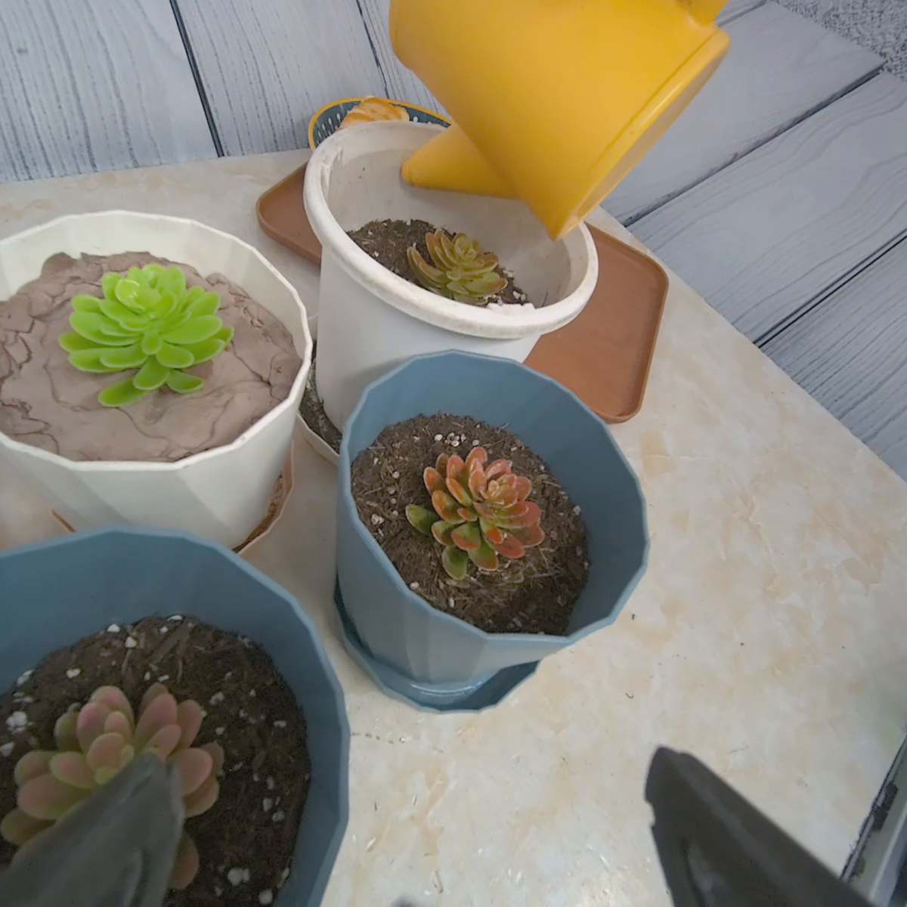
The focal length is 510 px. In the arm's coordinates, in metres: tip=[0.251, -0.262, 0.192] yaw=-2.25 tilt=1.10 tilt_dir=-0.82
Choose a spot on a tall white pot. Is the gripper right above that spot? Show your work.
Tall white pot: at (394, 330)
Where the gripper would land: (339, 801)
Offset right in the picture: about 0.015 m
Offset up in the picture: about 0.191 m
Picture right, in the arm's axes = (cos(yaw), sin(yaw)) = (cos(-2.25), sin(-2.25)) = (-0.628, -0.778)
Picture up, in the arm's axes = (-sin(yaw), cos(yaw)) = (0.778, -0.628)
Move = offset right * picture right + offset up * picture up = 0.015 * (-0.628, -0.778) + 0.191 * (0.778, -0.628) = (0.139, -0.132) m
Target = tip + move = (0.251, -0.262) + (0.139, -0.132) = (0.390, -0.394) m
Distance to move = sqrt(0.139^2 + (-0.132)^2) = 0.192 m
Lined up (within 0.02 m)? 0.192 >= 0.02, so no
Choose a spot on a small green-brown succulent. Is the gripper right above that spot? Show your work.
Small green-brown succulent: at (458, 266)
Where the gripper would land: (339, 801)
Offset right in the picture: about 0.054 m
Offset up in the picture: about 0.256 m
Picture right, in the arm's axes = (cos(yaw), sin(yaw)) = (cos(-2.25), sin(-2.25)) = (-0.628, -0.778)
Picture up, in the arm's axes = (-sin(yaw), cos(yaw)) = (0.778, -0.628)
Move = offset right * picture right + offset up * picture up = 0.054 * (-0.628, -0.778) + 0.256 * (0.778, -0.628) = (0.165, -0.203) m
Target = tip + move = (0.251, -0.262) + (0.165, -0.203) = (0.416, -0.465) m
Distance to move = sqrt(0.165^2 + (-0.203)^2) = 0.262 m
Lined up (within 0.02 m)? 0.262 >= 0.02, so no
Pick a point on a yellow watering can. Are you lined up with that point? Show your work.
Yellow watering can: at (560, 103)
Where the gripper would land: (339, 801)
Offset right in the picture: about 0.055 m
Offset up in the picture: about 0.212 m
Picture right, in the arm's axes = (cos(yaw), sin(yaw)) = (cos(-2.25), sin(-2.25)) = (-0.628, -0.778)
Picture up, in the arm's axes = (-sin(yaw), cos(yaw)) = (0.778, -0.628)
Move = offset right * picture right + offset up * picture up = 0.055 * (-0.628, -0.778) + 0.212 * (0.778, -0.628) = (0.130, -0.176) m
Target = tip + move = (0.251, -0.262) + (0.130, -0.176) = (0.381, -0.438) m
Distance to move = sqrt(0.130^2 + (-0.176)^2) = 0.219 m
Lined up (within 0.02 m)? 0.219 >= 0.02, so no
